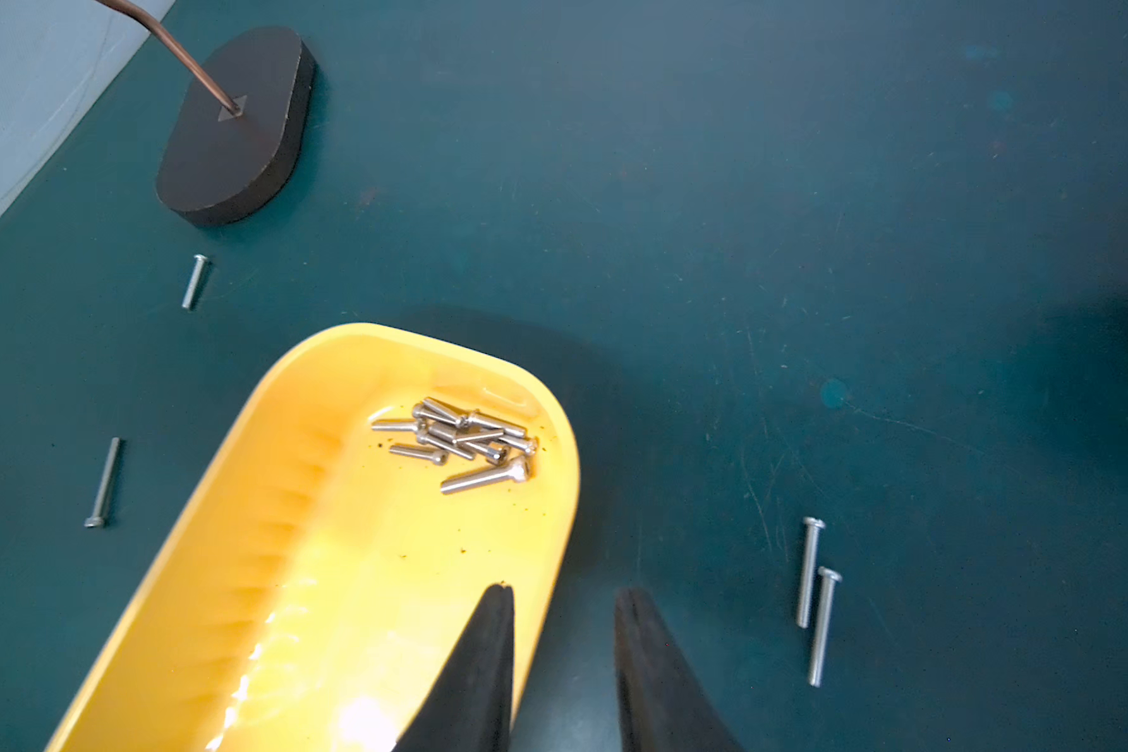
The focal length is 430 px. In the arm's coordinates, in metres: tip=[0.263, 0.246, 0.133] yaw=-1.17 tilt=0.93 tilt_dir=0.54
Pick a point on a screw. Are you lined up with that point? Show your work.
Screw: at (830, 575)
Going straight down, the gripper lands at: (593, 606)
Error right in the picture ≈ 0.108 m
Error up in the picture ≈ 0.013 m
Picture right, in the arm's axes = (cos(yaw), sin(yaw)) = (cos(-1.17), sin(-1.17)) = (0.390, -0.921)
Picture up, in the arm's axes = (-sin(yaw), cos(yaw)) = (0.921, 0.390)
Move = error right · picture right + error up · picture up = 0.108 · (0.390, -0.921) + 0.013 · (0.921, 0.390) = (0.054, -0.094) m
Target = tip + move = (0.263, 0.246) + (0.054, -0.094) = (0.317, 0.152) m
Length of the move = √(0.054² + (-0.094)²) = 0.108 m
Lined up (within 0.02 m)? 0.108 ≥ 0.02, so no
